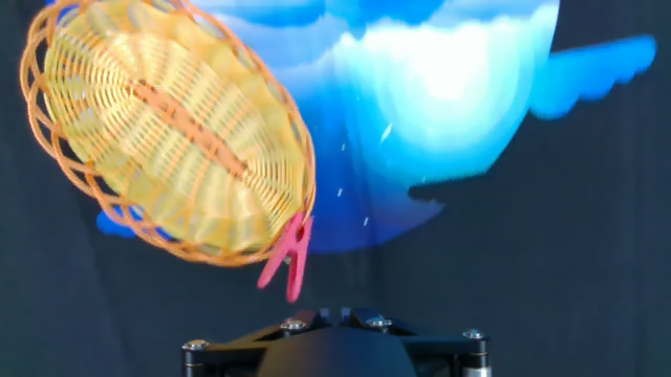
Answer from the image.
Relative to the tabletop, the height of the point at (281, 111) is 2.8 centimetres.
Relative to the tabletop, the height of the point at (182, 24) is 2.9 centimetres.
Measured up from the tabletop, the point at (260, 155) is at 1.6 centimetres.
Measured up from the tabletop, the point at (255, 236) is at 2.0 centimetres.
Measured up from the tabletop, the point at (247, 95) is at 2.0 centimetres.
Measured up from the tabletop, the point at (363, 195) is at 0.0 centimetres.
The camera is 35.8 centimetres above the tabletop.
